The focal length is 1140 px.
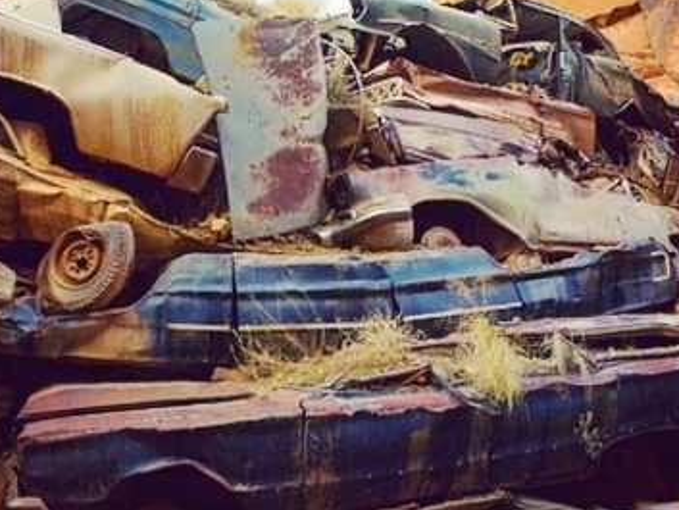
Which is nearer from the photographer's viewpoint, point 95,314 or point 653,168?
point 95,314

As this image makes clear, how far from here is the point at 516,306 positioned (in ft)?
25.6

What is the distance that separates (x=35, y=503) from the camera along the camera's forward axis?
6.50 metres

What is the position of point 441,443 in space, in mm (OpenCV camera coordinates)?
(596, 1098, 6673)

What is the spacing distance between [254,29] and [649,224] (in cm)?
382

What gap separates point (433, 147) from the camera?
10.0 metres

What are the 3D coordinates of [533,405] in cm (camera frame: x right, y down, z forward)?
(117, 90, 687)

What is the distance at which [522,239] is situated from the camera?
9.13 meters

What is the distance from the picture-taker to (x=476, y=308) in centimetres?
767

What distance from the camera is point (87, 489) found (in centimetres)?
614

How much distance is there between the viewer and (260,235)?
830cm

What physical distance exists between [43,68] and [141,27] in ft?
7.25

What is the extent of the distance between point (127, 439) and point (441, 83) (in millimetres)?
6012

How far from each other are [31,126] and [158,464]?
2.93 m

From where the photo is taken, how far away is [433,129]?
10.2 metres

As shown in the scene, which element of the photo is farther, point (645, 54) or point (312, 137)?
point (645, 54)

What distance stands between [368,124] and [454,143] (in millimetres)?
923

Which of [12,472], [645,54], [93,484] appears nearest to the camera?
[93,484]

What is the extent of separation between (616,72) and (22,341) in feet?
26.3

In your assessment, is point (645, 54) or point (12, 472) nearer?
point (12, 472)

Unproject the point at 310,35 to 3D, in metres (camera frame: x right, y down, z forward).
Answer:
(-0.23, -1.76, 9.07)

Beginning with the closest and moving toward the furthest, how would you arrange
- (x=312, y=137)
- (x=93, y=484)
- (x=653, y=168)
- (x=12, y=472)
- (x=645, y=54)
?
(x=93, y=484)
(x=12, y=472)
(x=312, y=137)
(x=653, y=168)
(x=645, y=54)

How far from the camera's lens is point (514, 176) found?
9.43m
